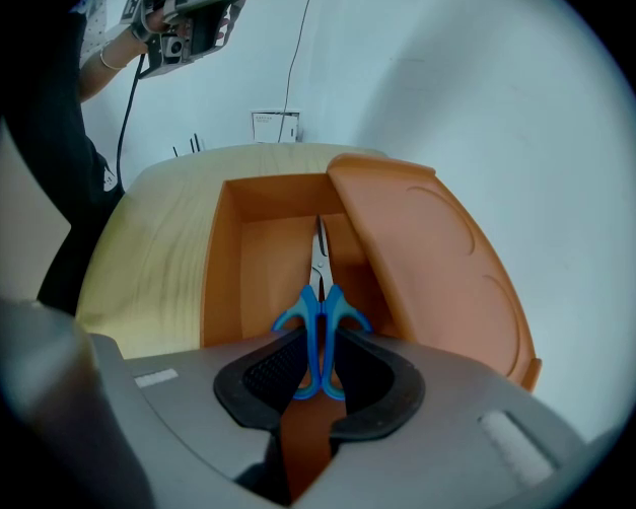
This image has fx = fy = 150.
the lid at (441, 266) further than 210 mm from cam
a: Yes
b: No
b: No
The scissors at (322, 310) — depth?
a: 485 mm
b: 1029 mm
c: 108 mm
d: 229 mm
c: 108 mm
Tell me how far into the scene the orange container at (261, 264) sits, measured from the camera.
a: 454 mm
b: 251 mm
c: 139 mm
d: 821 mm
c: 139 mm
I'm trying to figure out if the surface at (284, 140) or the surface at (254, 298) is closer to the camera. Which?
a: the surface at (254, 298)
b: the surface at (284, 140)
a: the surface at (254, 298)
